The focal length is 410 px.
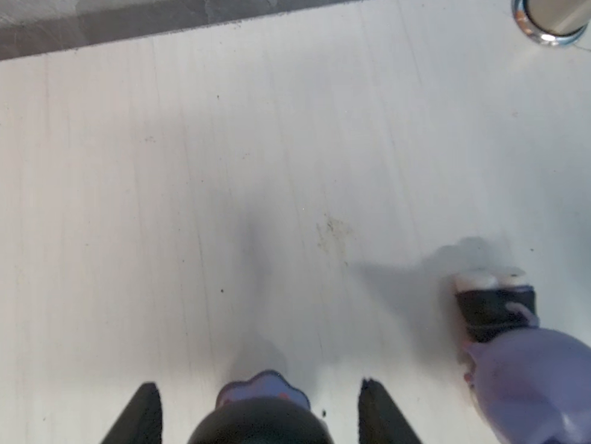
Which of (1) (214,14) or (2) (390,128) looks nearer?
(2) (390,128)

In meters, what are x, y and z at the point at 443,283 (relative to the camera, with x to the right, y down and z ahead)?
(0.052, 0.019, 0.154)

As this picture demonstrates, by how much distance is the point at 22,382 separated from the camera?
13.7 centimetres

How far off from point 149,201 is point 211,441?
0.087 metres

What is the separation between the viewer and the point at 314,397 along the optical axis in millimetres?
144

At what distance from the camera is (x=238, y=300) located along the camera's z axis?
146 mm

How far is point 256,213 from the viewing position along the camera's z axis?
0.151 m

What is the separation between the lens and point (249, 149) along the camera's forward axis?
15.4cm

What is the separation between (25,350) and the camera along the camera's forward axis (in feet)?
0.453

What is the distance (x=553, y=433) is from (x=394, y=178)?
0.083 meters

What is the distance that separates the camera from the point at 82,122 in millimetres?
150

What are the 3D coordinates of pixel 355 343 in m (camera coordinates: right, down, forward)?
(0.020, 0.038, 0.148)

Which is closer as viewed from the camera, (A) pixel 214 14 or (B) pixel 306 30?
(B) pixel 306 30

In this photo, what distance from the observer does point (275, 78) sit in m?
0.159

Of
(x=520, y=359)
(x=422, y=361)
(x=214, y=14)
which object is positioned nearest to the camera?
(x=520, y=359)

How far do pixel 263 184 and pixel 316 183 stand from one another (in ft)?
0.066

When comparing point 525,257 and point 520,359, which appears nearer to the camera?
point 520,359

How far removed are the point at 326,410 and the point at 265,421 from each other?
0.195 feet

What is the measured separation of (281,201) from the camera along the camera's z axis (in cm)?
15.3

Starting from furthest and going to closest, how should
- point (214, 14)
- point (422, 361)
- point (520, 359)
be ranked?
1. point (214, 14)
2. point (422, 361)
3. point (520, 359)

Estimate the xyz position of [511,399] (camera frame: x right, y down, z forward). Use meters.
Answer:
(0.057, 0.043, 0.120)

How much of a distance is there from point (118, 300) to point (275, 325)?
0.056m

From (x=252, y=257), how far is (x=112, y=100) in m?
0.081
